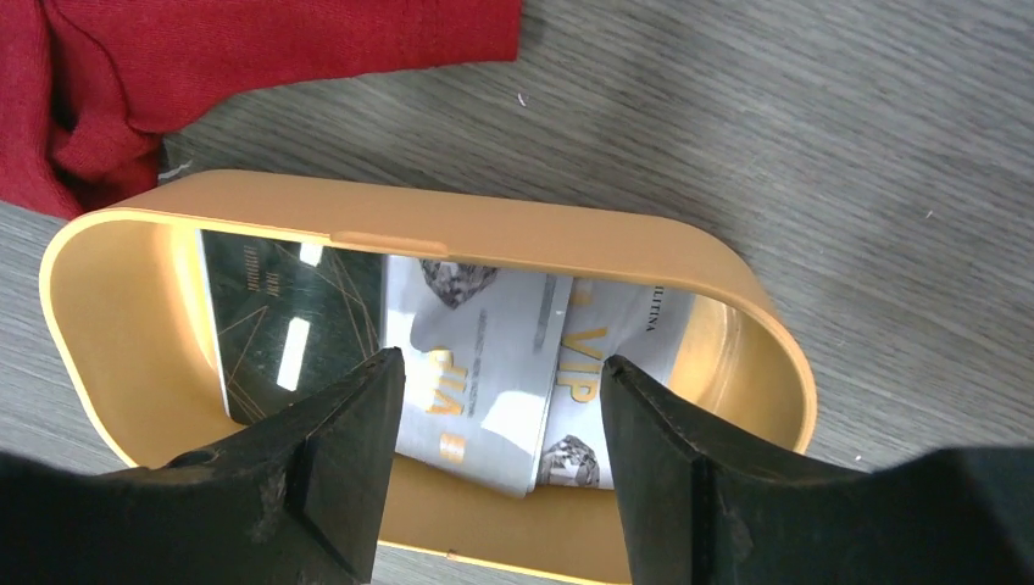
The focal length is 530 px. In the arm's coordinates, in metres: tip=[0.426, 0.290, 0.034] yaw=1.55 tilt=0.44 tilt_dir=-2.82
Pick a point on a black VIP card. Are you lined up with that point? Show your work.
Black VIP card: pixel (292, 291)
Going straight down, the gripper lands at: (501, 360)
Gap right in the picture ≈ -0.061 m
Gap up in the picture ≈ 0.017 m
Picture right, in the arm's axes = (cos(yaw), sin(yaw)) = (cos(1.55), sin(1.55)) = (0.021, 1.000)
Picture up, in the arm's axes = (-sin(yaw), cos(yaw)) = (-1.000, 0.021)
Move = gap right · picture right + gap up · picture up = -0.061 · (0.021, 1.000) + 0.017 · (-1.000, 0.021) = (-0.018, -0.061) m
New position = tip + move = (0.426, 0.290) + (-0.018, -0.061) = (0.408, 0.229) m
Distance to move = √((-0.018)² + (-0.061)²) = 0.064 m
Lined up (within 0.02 m)? 0.064 ≥ 0.02, so no
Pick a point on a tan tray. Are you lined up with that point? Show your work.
Tan tray: pixel (120, 273)
Going straight down, the gripper lands at: (501, 360)
Gap right in the picture ≈ -0.106 m
Gap up in the picture ≈ 0.025 m
Picture right, in the arm's axes = (cos(yaw), sin(yaw)) = (cos(1.55), sin(1.55)) = (0.021, 1.000)
Picture up, in the arm's axes = (-sin(yaw), cos(yaw)) = (-1.000, 0.021)
Move = gap right · picture right + gap up · picture up = -0.106 · (0.021, 1.000) + 0.025 · (-1.000, 0.021) = (-0.027, -0.105) m
New position = tip + move = (0.426, 0.290) + (-0.027, -0.105) = (0.399, 0.185) m
Distance to move = √((-0.027)² + (-0.105)²) = 0.108 m
Lined up (within 0.02 m)? 0.108 ≥ 0.02, so no
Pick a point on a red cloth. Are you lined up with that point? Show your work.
Red cloth: pixel (116, 66)
Going straight down, the gripper lands at: (501, 360)
Gap right in the picture ≈ -0.103 m
Gap up in the picture ≈ 0.077 m
Picture right, in the arm's axes = (cos(yaw), sin(yaw)) = (cos(1.55), sin(1.55)) = (0.021, 1.000)
Picture up, in the arm's axes = (-sin(yaw), cos(yaw)) = (-1.000, 0.021)
Move = gap right · picture right + gap up · picture up = -0.103 · (0.021, 1.000) + 0.077 · (-1.000, 0.021) = (-0.079, -0.101) m
New position = tip + move = (0.426, 0.290) + (-0.079, -0.101) = (0.347, 0.189) m
Distance to move = √((-0.079)² + (-0.101)²) = 0.128 m
Lined up (within 0.02 m)? 0.128 ≥ 0.02, so no
